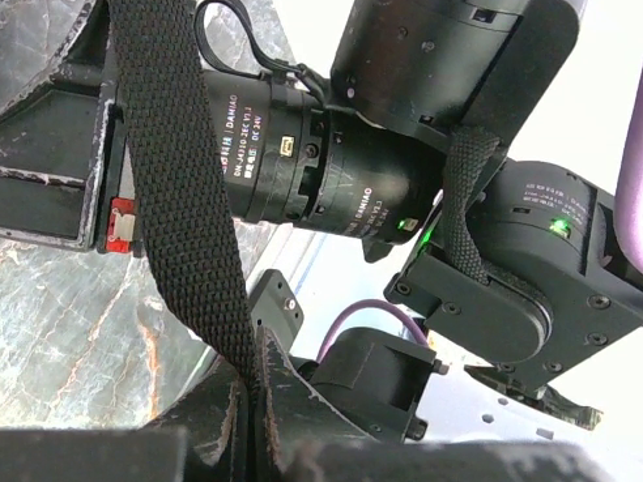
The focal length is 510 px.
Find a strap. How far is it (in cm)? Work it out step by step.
Location: (191, 247)
Edge pixels: (135, 182), (220, 165)
Size in the image = √((220 − 135)² + (182 − 165)²) = 87 px
Actual size ≈ 1.9 cm
Depth = focal length × actual size ÷ size in the image = 510 × 1.9 ÷ 87 = 11.1 cm
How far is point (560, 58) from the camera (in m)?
0.141
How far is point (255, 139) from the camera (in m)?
0.188
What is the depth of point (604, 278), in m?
0.181
